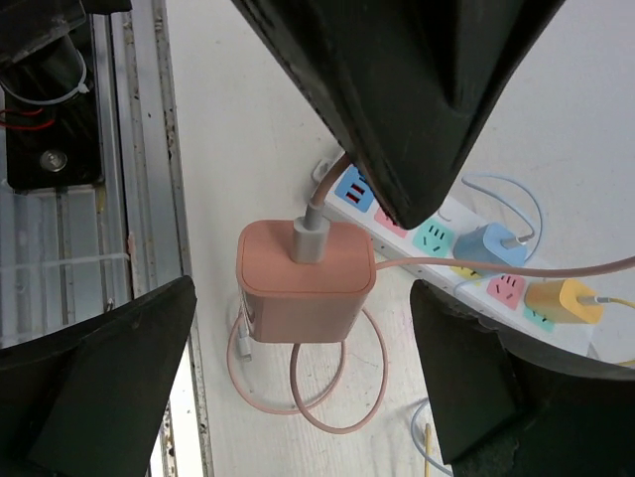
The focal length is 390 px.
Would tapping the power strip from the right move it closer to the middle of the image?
yes

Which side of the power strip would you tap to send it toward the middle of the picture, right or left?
right

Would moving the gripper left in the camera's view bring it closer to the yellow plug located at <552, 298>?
no

